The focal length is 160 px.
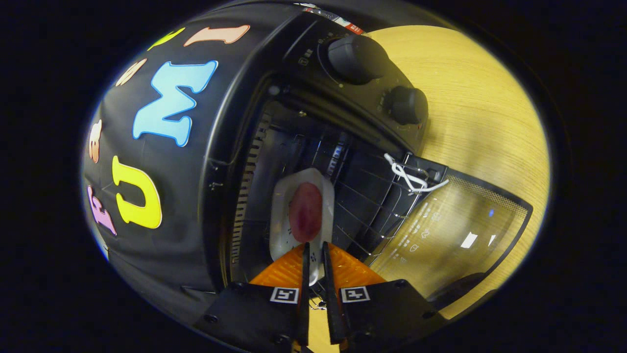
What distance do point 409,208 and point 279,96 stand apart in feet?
0.459

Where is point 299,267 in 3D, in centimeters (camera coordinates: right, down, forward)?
(-1.3, 7.2, 9.4)

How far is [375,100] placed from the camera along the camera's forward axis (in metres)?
0.086

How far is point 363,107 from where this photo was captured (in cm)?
8.4

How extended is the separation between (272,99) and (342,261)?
5.13 inches

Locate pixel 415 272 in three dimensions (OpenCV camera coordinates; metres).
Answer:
(0.114, 0.127, 0.125)

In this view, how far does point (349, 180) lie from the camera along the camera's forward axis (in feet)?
0.626

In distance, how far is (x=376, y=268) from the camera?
169 mm

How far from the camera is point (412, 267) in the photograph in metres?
0.131

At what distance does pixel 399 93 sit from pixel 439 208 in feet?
0.453

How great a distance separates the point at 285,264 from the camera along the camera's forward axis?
9.8 centimetres

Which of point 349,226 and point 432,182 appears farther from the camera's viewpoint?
point 349,226

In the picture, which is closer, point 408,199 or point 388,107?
point 388,107

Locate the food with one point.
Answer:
(306,212)

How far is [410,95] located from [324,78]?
68 millimetres

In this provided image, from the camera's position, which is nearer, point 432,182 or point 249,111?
point 249,111

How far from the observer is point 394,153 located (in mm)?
129

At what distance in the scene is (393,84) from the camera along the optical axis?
8.8 centimetres
